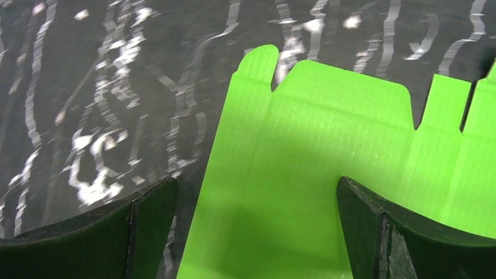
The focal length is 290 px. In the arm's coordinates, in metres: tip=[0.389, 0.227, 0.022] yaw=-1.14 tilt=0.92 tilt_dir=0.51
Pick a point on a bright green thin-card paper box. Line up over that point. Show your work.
Bright green thin-card paper box: pixel (322, 130)
Going straight down, the gripper lands at: (257, 182)
Offset right in the image ≈ 0.036 m
Offset up in the image ≈ 0.028 m
Image right, in the arm's axes = (cos(yaw), sin(yaw)) = (cos(-1.14), sin(-1.14)) = (0.418, -0.909)
Image up, in the arm's axes = (-sin(yaw), cos(yaw)) = (0.909, 0.418)
Move = offset right × image right + offset up × image up = 0.036 × (0.418, -0.909) + 0.028 × (0.909, 0.418) = (0.041, -0.021) m
Goal = tip + move = (0.389, 0.227) + (0.041, -0.021) = (0.430, 0.206) m
Length of the move = √(0.041² + (-0.021)²) = 0.046 m
Lined up before moving (within 0.02 m)? 0.046 ≥ 0.02, so no
